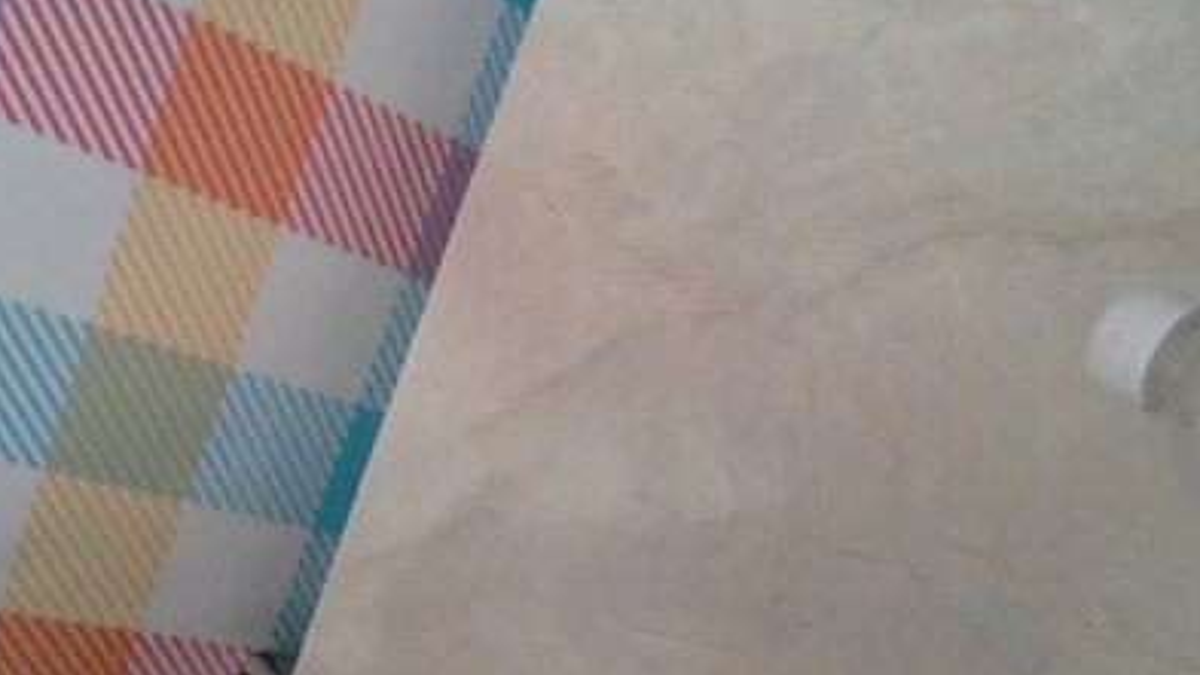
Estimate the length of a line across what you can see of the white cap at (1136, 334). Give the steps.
Real span ≈ 2.6 cm
Endpoints: (1109, 385), (1159, 294)
Span in pixels = √((1159 - 1109)² + (385 - 294)²) = 104 px
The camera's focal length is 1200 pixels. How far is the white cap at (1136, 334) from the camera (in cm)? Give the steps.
Depth = focal length × real span / span in pixels = 1200 × 2.6 / 104 = 30.0 cm
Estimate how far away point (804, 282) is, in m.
0.47
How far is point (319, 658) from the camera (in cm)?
71.0
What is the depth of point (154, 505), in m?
0.71
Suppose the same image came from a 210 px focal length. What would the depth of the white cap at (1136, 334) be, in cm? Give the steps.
Depth = focal length × real span / span in pixels = 210 × 2.6 / 104 = 5.2 cm
